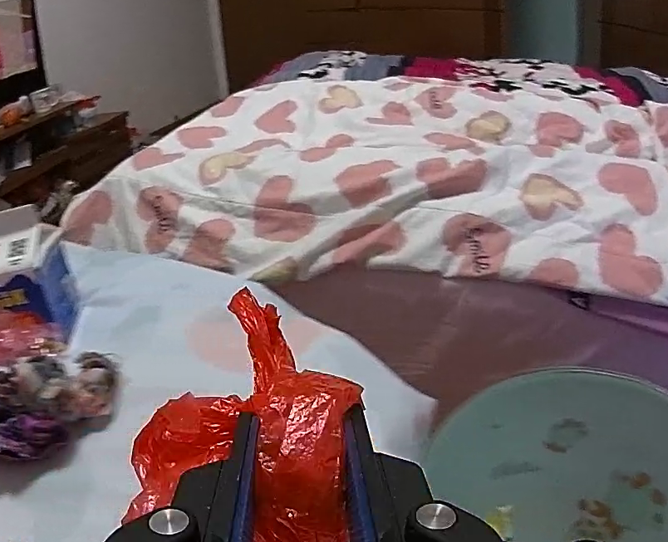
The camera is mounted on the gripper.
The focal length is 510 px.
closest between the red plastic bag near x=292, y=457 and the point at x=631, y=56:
The red plastic bag near x=292, y=457.
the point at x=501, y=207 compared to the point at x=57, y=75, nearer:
The point at x=501, y=207.
